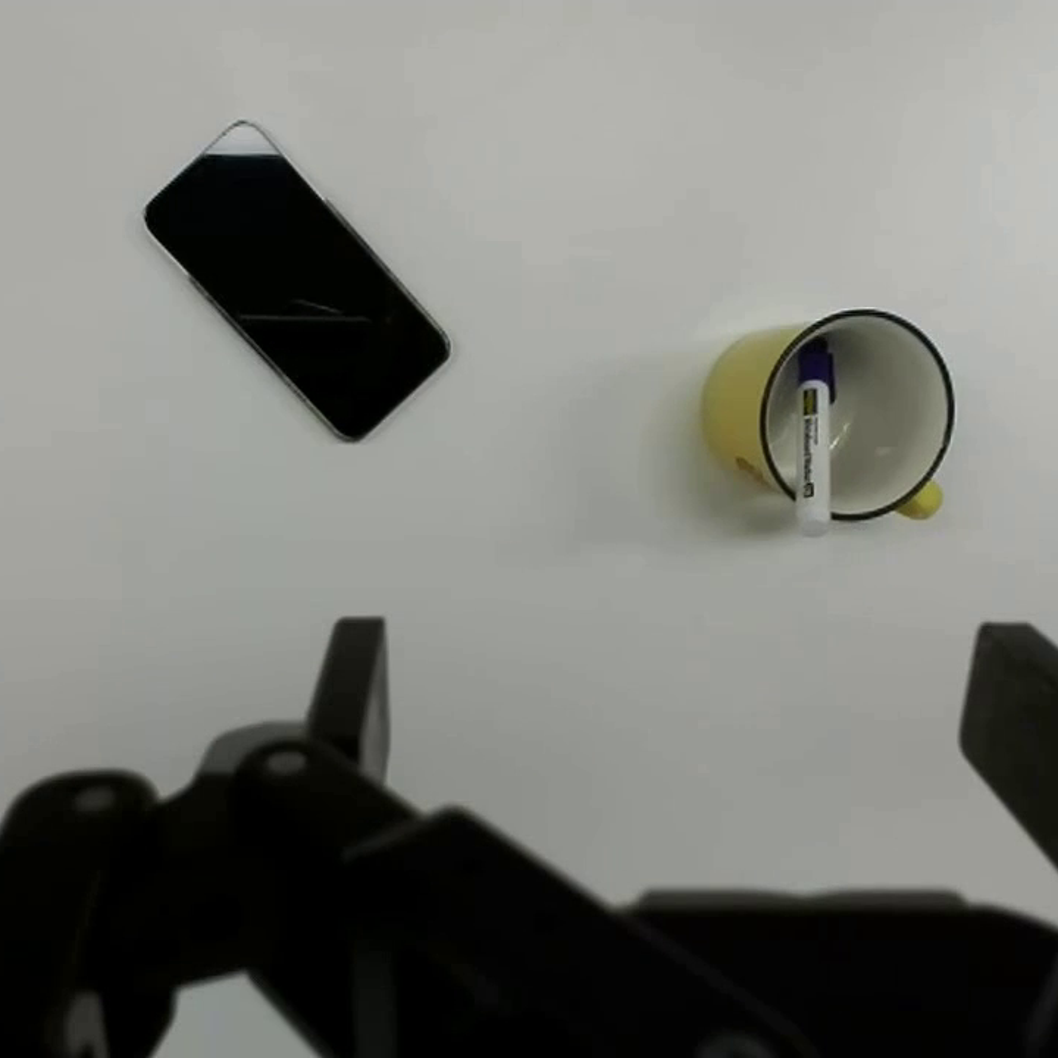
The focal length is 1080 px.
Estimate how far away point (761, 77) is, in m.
0.545
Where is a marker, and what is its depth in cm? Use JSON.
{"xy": [823, 376], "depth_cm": 53.1}
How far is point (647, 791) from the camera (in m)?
0.602
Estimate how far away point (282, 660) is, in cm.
55.5
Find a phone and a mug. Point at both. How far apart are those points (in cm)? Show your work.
Phone: at (243, 222), depth ≈ 51.4 cm
Mug: at (895, 406), depth ≈ 52.9 cm
Gap in the image plane ≈ 32.8 cm
Depth gap = 52.9 - 51.4 = 1.5 cm
Distance = √(gap in the image plane² + depth gap²) = √(32.8² + 1.5²) = 32.8 cm
